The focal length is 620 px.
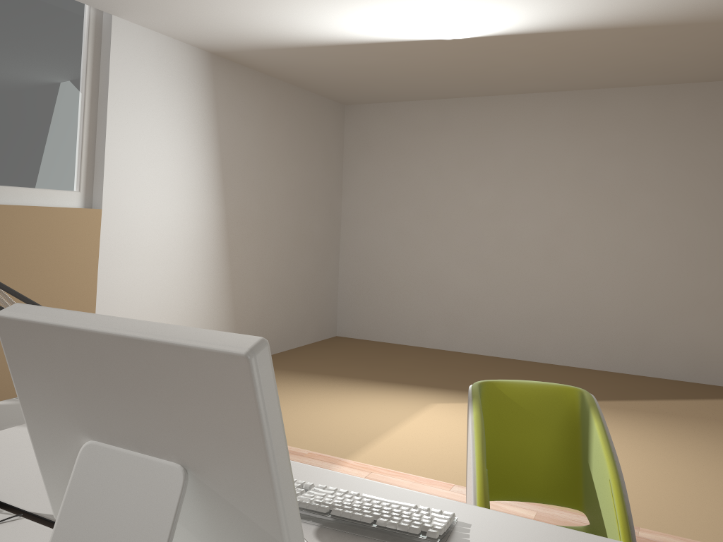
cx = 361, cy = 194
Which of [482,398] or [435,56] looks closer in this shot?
[482,398]

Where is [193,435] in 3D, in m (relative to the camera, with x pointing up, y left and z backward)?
(-0.30, 0.21, -0.78)

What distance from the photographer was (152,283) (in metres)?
4.56

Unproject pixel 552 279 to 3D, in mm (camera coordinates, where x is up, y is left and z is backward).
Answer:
(-818, -1839, -5983)

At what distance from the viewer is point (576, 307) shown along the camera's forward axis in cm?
587

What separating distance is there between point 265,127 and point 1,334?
4.97 metres

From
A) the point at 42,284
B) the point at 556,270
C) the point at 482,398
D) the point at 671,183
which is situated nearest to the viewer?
the point at 482,398

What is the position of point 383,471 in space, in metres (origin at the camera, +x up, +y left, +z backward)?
(-1.42, -0.11, -3.18)

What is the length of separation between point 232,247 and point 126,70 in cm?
177

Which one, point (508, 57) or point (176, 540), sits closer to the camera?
point (176, 540)

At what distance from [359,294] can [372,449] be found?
345cm

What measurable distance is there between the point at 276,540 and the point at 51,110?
3811mm

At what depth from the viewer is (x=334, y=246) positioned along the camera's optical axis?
22.8 ft

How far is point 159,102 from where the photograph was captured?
15.1 feet

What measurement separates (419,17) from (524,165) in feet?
8.54

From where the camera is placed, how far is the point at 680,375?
544cm

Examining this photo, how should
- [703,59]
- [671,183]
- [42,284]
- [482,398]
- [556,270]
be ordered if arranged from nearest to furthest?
[482,398] < [42,284] < [703,59] < [671,183] < [556,270]

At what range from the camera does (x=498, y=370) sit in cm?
558

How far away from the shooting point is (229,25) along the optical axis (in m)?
4.36

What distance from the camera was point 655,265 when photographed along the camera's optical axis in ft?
18.3

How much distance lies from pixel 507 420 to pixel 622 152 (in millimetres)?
4549

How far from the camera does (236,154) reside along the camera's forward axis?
541cm

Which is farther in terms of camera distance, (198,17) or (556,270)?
(556,270)
